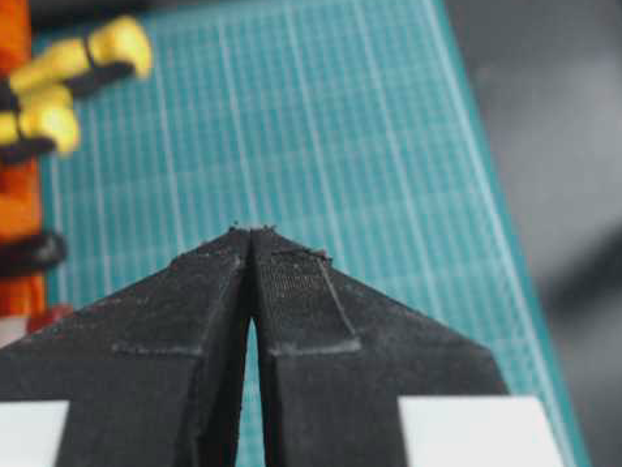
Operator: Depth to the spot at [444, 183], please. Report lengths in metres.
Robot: Approximately 0.547 metres.
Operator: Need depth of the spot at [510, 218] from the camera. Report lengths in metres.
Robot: Depth: 0.537 metres.
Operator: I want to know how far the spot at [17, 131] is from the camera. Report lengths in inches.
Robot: About 14.8 inches.
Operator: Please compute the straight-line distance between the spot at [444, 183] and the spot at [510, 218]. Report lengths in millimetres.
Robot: Around 48 millimetres, point to point.
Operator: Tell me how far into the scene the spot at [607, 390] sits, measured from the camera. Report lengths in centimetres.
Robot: 49.7 centimetres or so.
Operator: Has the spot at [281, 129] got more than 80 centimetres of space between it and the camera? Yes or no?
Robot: no
